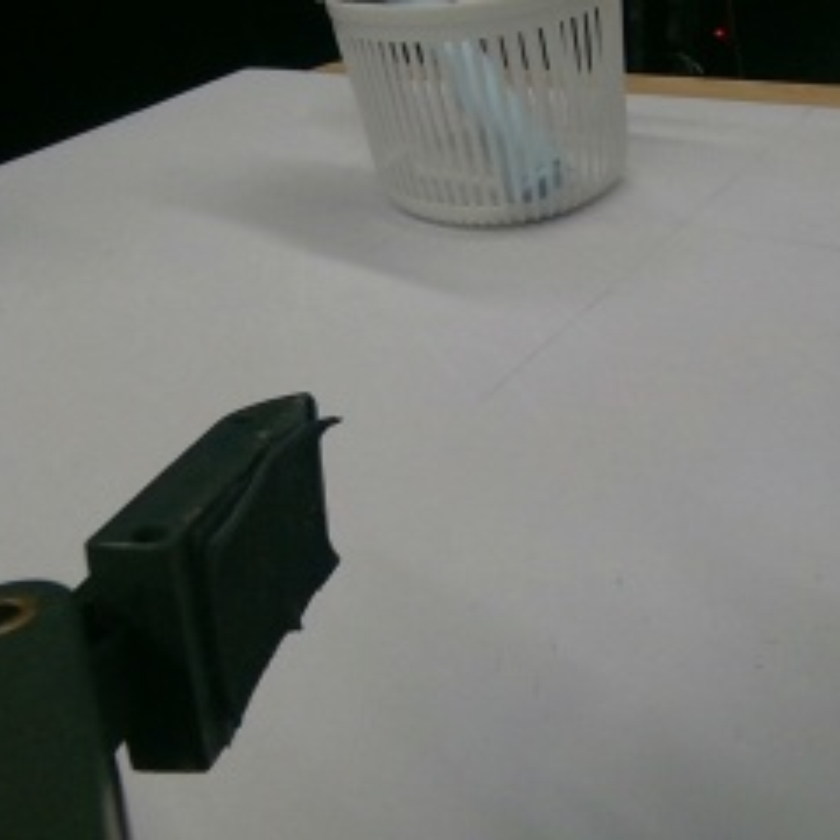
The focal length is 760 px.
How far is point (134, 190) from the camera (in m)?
0.452
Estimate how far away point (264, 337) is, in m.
0.292
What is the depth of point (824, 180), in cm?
33.4
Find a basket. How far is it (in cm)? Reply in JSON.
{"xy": [488, 78], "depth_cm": 29.3}
